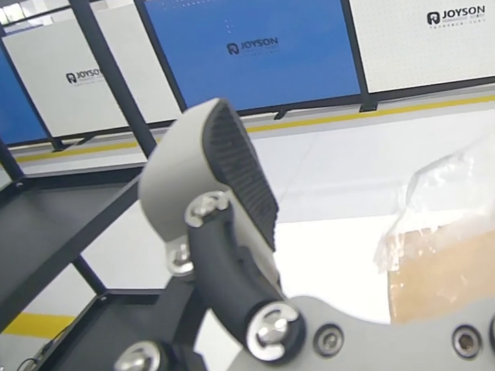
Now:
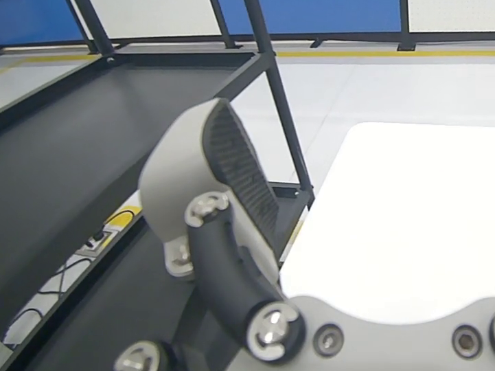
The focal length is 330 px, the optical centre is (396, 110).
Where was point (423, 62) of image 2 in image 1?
[384, 120]
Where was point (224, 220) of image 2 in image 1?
on the gripper
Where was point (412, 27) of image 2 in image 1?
[371, 88]
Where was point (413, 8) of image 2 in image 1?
[369, 70]
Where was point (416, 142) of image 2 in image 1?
[302, 243]
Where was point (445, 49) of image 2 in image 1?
[406, 104]
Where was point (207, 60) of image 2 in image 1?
[104, 177]
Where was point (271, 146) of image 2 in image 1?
hidden
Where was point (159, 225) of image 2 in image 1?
on the gripper
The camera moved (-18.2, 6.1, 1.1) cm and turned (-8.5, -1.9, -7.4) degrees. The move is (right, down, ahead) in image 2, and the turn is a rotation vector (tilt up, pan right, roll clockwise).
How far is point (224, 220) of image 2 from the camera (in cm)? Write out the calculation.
Same point in image 1: it moves with the camera, so can't triangulate
Depth by eye: about 7.1 cm
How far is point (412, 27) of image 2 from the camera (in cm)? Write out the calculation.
Same point in image 1: (371, 88)
Lens distortion: small
With the camera's turn undone = (371, 88) rotated by (8.5, 1.9, 7.4) degrees = (388, 36)
Disparity in x = 388 - 412 = -24 px
Pixels from centre = 388 - 396 = -8 px
Depth = (focal length * move right - pixels from centre * move ahead) / disparity = (330 * (-18.2) - (-8) * 1.1) / (-24) = (-6006 - (-8.8)) / (-24) = -5997.2 / (-24) = 249.9 cm
